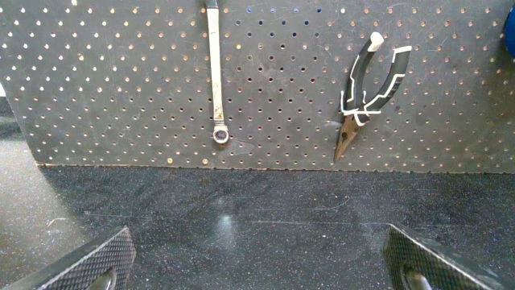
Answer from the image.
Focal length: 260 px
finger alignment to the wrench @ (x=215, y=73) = 0.061 m to the left, 0.011 m up.
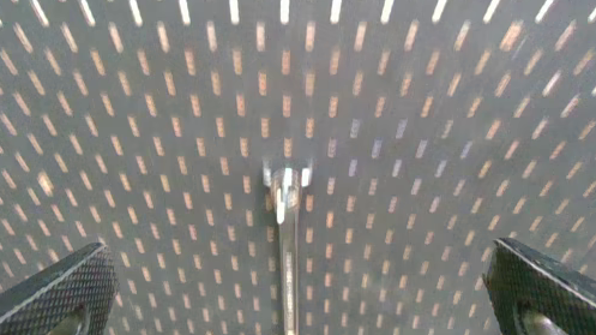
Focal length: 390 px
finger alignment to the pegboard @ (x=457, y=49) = 0.077 m to the right, 0.020 m up.
